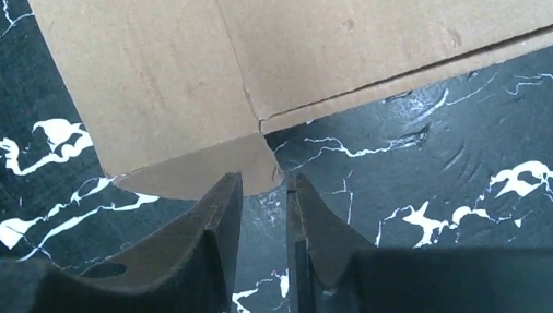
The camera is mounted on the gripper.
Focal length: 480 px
- depth to the point at (164, 205): 9 in
- depth to the point at (380, 74): 6 in
- depth to the point at (342, 32): 6 in
- depth to the point at (275, 291): 10 in
- depth to the point at (42, 115): 9 in
- depth to the point at (178, 276): 3 in
